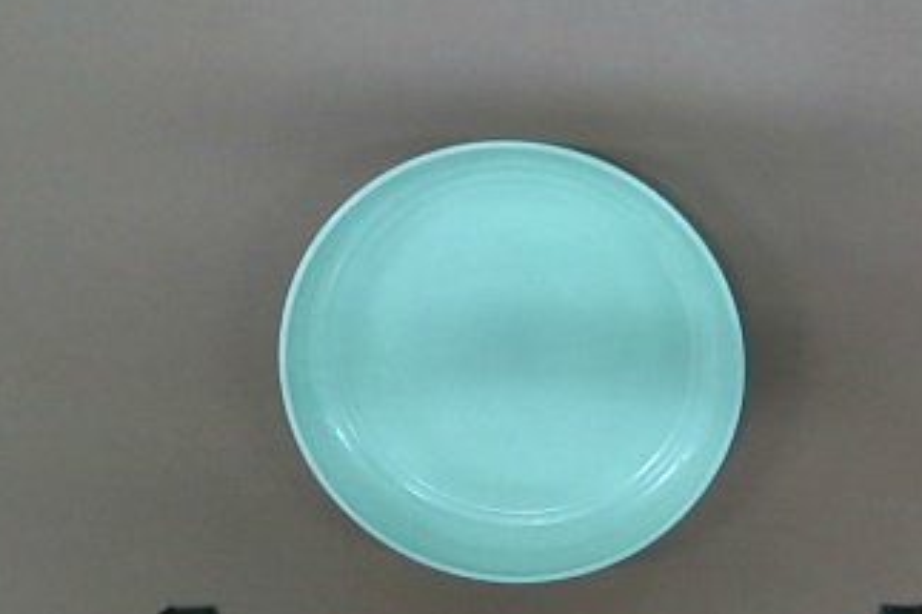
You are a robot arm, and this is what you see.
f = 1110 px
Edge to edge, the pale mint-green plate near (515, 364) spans 19.8 cm.
